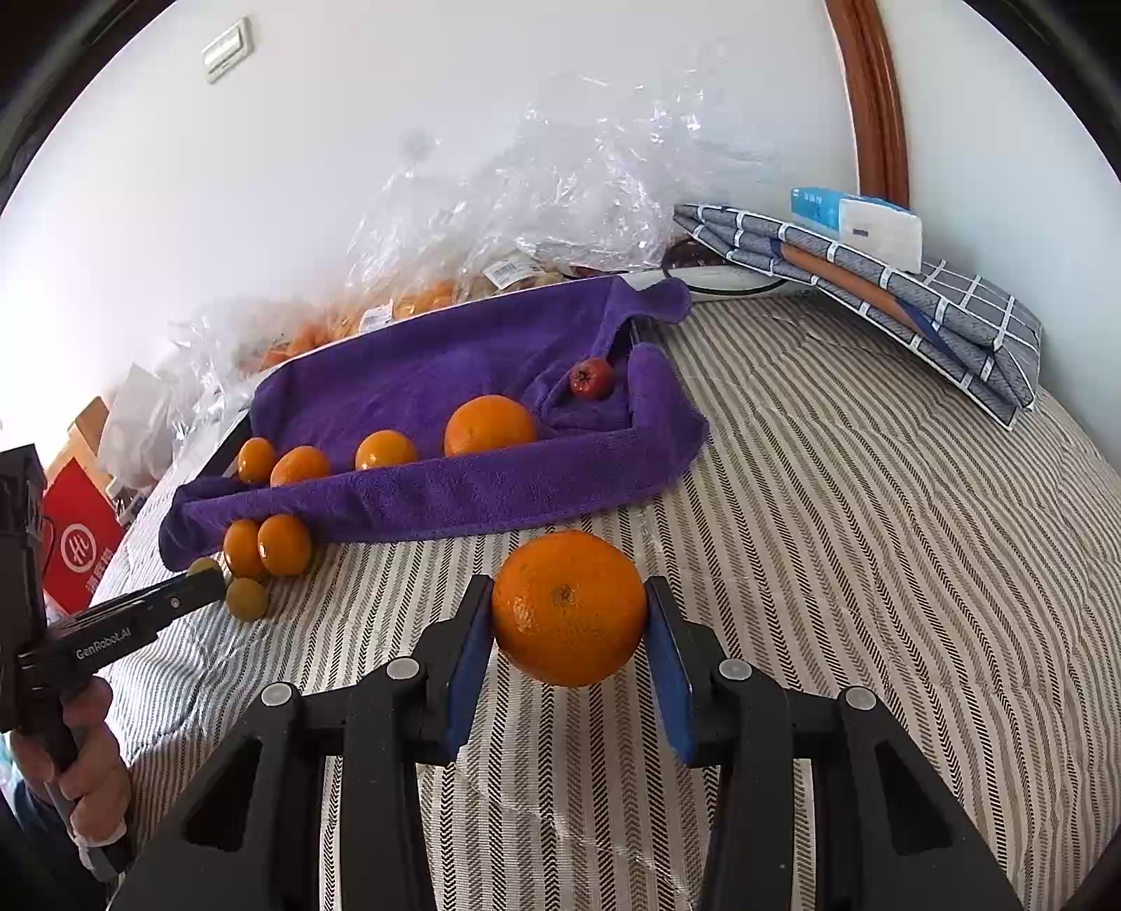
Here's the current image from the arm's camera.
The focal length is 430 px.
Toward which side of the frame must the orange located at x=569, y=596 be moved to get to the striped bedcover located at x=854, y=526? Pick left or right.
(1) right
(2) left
1
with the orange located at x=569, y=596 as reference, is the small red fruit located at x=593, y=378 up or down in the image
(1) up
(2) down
1
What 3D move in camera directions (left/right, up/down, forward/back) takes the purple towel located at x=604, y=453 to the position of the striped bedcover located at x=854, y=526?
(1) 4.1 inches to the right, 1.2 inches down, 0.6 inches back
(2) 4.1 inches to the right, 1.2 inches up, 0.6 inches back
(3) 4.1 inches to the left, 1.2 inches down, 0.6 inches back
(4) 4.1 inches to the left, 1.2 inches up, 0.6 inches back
1
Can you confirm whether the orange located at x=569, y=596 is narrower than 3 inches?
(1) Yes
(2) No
1
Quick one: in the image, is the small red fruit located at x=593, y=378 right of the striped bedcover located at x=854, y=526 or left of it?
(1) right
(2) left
2
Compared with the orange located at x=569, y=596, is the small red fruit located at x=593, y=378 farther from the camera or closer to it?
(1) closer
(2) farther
2
